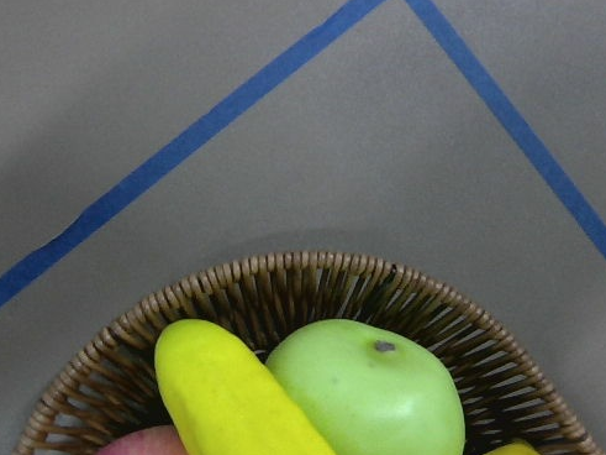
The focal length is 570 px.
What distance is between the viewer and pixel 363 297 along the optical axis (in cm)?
23.1

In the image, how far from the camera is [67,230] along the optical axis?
0.793 ft

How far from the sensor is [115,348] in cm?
20.6

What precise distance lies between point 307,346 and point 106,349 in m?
0.074

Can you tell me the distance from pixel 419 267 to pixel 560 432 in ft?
0.289

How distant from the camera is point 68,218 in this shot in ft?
0.794

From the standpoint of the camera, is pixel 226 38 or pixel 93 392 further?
pixel 226 38

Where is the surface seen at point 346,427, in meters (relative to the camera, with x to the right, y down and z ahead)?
(0.014, 0.066, 0.189)

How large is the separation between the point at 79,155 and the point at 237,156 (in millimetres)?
69

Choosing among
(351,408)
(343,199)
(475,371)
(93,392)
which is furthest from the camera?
(343,199)

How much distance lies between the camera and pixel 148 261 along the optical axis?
24.7 centimetres

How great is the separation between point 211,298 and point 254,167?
0.067 meters

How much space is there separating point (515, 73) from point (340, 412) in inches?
7.10

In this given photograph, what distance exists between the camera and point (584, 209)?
280mm

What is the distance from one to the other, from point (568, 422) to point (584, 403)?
58mm

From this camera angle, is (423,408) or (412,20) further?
(412,20)

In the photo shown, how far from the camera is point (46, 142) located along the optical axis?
0.241 m

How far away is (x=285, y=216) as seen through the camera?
257mm

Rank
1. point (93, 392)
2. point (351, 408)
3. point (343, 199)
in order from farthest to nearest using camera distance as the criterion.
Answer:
1. point (343, 199)
2. point (93, 392)
3. point (351, 408)

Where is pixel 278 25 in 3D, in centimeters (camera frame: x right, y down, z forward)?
(-1.1, -9.0, 25.8)

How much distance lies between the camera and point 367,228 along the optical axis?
26.3cm

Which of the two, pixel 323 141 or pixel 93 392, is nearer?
pixel 93 392

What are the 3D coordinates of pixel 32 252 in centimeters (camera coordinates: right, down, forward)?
(-11.7, 1.1, 23.9)
